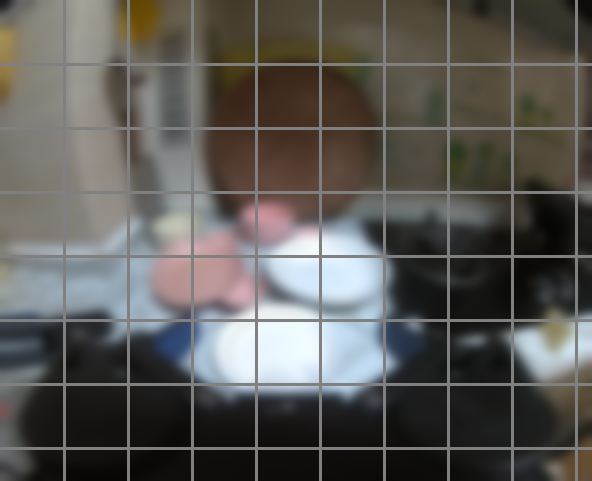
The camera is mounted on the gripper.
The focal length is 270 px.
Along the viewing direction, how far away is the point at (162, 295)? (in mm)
390mm
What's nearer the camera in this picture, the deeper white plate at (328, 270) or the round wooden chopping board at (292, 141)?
the deeper white plate
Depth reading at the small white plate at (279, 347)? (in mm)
330mm
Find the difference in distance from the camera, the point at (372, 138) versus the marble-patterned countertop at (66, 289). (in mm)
142mm
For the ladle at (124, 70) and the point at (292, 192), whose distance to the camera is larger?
the point at (292, 192)
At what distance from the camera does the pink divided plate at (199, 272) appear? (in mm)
482mm
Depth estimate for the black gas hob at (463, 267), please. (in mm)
457mm
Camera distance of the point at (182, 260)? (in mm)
502mm
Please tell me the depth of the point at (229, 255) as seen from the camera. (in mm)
507mm
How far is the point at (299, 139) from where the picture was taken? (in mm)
562mm
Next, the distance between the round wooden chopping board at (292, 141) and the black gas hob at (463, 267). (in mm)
439mm
